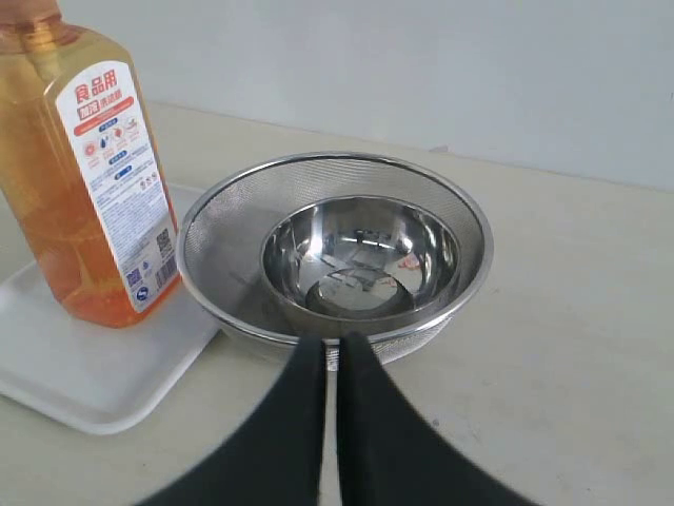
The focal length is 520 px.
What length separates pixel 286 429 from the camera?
7.3cm

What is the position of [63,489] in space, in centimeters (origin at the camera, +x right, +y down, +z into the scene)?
(-15.7, 15.0, 30.3)

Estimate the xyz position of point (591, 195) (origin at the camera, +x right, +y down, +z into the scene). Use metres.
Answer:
(0.276, -0.037, 0.565)

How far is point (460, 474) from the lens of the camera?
64 mm

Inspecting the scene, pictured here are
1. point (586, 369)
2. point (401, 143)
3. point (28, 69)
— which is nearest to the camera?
point (28, 69)

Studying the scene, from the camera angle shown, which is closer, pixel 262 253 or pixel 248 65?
pixel 262 253

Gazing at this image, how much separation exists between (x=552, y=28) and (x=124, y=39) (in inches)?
20.82

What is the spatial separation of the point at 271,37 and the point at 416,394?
449 mm

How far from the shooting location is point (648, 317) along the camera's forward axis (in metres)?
0.410

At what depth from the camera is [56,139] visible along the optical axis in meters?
0.300

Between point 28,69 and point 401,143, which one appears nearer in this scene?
point 28,69

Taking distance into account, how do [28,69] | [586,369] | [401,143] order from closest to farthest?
[28,69]
[586,369]
[401,143]

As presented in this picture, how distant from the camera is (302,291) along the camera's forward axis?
15.99 inches

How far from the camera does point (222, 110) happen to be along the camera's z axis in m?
0.707

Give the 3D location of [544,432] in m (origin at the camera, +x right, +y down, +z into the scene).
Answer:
(0.131, 0.127, 0.329)

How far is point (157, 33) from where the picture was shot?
2.205 ft

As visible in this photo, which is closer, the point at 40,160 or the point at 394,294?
the point at 40,160

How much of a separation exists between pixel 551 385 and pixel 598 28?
34.3 cm

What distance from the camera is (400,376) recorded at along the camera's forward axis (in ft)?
1.203

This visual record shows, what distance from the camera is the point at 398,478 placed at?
2.47 inches

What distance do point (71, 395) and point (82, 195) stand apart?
0.136 m

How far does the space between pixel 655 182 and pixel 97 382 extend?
571 mm

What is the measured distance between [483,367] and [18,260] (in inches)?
15.99
